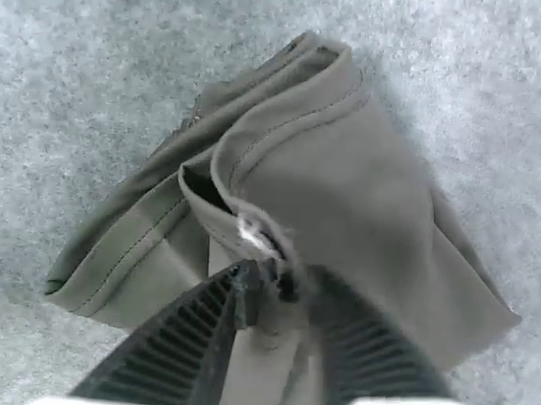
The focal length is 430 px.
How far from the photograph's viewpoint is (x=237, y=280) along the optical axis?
4.71 inches

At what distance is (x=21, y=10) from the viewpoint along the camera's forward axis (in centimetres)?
17.7

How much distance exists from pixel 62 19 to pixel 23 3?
16mm

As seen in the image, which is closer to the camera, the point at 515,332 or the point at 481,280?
the point at 481,280

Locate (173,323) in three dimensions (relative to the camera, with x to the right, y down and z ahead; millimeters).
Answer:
(-22, 28, 101)

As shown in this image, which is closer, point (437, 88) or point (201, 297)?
point (201, 297)

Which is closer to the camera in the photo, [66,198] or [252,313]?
[252,313]

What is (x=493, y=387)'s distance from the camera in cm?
23.7

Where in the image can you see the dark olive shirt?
(355, 183)

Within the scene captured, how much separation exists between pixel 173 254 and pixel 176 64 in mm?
80

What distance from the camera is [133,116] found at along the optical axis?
0.190 meters

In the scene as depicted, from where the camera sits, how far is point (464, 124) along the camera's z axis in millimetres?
196

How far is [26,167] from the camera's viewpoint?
0.195 meters

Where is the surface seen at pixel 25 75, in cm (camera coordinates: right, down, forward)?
(-10.2, -5.3, 18.4)

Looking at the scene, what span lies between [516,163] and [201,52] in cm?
15.5

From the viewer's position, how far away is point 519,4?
183 mm

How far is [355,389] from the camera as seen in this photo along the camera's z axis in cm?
8.2

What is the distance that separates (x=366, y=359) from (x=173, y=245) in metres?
0.105
